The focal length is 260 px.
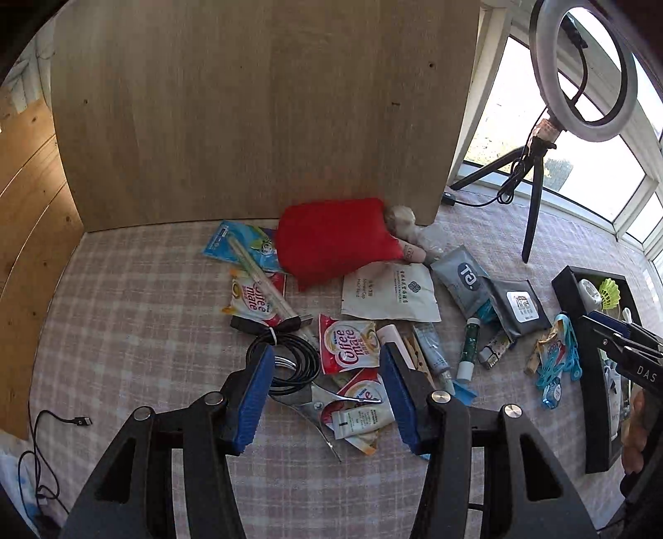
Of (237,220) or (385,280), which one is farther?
(237,220)

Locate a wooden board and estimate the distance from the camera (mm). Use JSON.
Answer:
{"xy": [257, 108], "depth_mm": 208}

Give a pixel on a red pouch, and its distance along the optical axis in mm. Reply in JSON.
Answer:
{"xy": [335, 243], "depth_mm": 241}

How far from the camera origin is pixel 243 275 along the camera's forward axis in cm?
25.2

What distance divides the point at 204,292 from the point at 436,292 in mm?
253

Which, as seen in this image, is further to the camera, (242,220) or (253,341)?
(242,220)

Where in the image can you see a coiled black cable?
(286,367)

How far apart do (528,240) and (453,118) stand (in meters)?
0.219

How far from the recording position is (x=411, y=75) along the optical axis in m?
0.185

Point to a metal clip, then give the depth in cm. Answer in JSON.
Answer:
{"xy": [319, 404], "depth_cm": 18.0}

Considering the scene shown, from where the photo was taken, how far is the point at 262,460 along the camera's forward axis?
168 mm

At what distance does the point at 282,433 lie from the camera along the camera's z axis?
0.182 m

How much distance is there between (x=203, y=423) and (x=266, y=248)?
228mm

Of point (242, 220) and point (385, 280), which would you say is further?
point (242, 220)

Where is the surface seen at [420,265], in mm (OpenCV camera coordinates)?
(103, -17, 271)

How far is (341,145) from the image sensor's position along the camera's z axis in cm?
24.4

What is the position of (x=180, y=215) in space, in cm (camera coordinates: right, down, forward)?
(-19.6, -8.7, 29.0)

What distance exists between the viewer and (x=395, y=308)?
236mm

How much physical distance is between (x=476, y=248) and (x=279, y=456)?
346mm

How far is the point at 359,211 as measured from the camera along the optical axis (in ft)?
0.863

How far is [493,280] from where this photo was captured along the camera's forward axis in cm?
24.1
